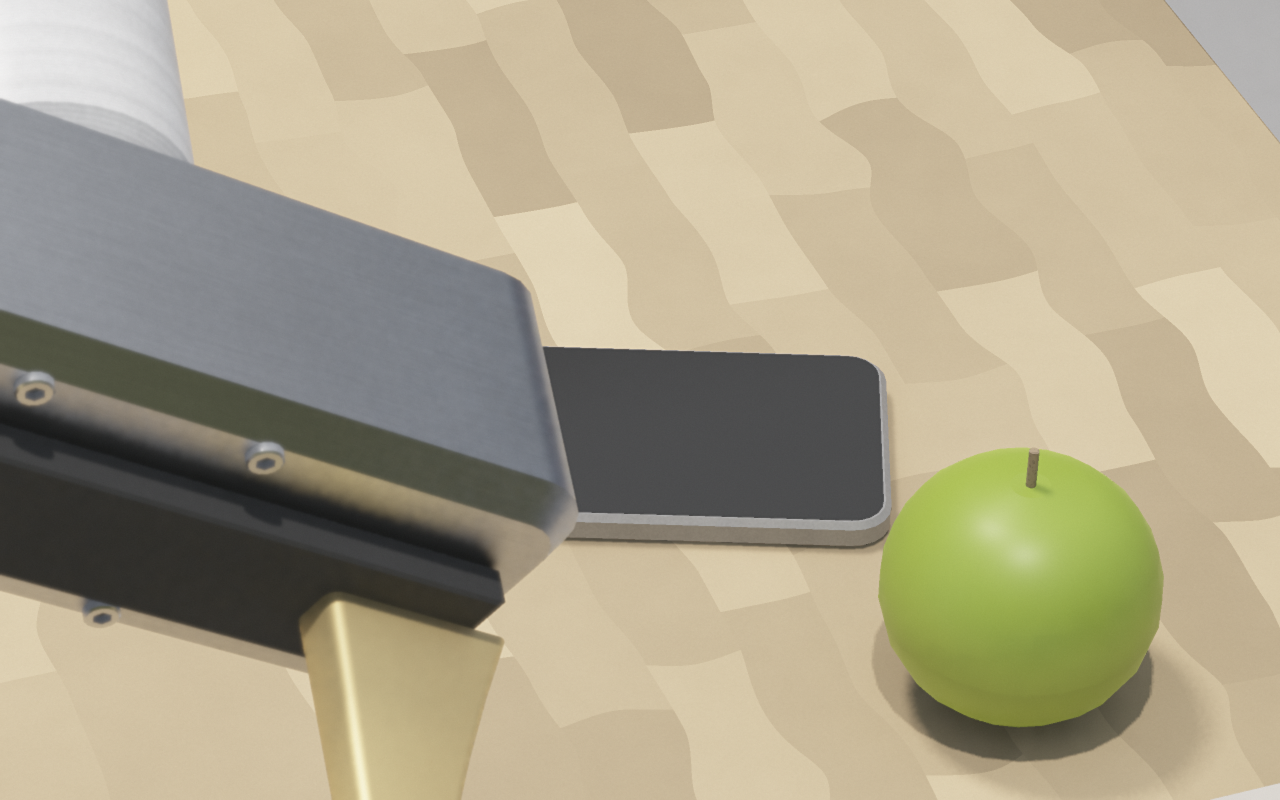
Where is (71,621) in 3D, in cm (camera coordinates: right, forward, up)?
(-13.9, 108.1, -5.4)

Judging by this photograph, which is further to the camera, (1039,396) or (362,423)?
(1039,396)

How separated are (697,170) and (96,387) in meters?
0.71

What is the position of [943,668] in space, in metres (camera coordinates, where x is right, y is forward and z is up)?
(0.071, 1.032, -0.063)

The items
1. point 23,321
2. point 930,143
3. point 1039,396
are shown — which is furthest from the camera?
point 930,143

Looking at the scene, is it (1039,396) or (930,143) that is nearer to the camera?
(1039,396)

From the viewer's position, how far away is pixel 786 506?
3.642ft

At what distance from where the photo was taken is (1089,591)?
102.1cm

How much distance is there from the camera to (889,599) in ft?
3.41

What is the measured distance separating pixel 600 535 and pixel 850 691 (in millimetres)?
82

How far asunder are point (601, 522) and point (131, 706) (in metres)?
0.13

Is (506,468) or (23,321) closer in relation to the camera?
(23,321)

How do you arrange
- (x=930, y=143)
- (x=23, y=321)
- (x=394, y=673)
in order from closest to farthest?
(x=23, y=321), (x=394, y=673), (x=930, y=143)

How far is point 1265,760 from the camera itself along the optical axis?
1.05 meters

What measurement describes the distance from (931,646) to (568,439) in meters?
0.14

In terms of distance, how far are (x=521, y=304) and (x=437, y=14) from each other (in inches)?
28.20

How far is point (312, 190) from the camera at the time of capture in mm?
1229

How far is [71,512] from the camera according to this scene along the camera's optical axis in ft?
1.78

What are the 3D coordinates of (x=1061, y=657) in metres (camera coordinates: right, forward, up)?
(0.097, 1.022, -0.060)

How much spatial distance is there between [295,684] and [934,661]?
155 millimetres

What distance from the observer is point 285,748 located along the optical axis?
1.05 metres

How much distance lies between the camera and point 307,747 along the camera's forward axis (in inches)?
41.22

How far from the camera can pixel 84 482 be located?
0.54m
